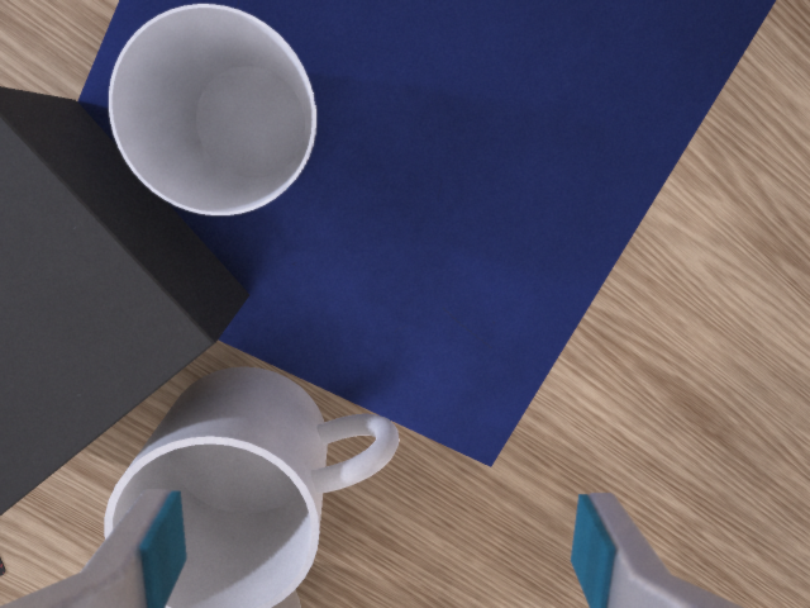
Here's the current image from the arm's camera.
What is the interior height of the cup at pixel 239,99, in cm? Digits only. 7.4
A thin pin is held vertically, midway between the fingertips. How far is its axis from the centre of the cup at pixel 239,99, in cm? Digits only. 10.3
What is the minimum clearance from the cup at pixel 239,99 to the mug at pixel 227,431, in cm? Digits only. 8.2
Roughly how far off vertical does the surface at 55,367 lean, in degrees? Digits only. 90
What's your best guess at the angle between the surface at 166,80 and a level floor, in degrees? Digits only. 83
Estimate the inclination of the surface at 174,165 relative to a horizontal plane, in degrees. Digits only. 84
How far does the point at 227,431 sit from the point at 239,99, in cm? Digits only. 14.1
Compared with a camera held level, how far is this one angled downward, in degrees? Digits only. 75
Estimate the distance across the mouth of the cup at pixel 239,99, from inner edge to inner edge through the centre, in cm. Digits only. 6.3
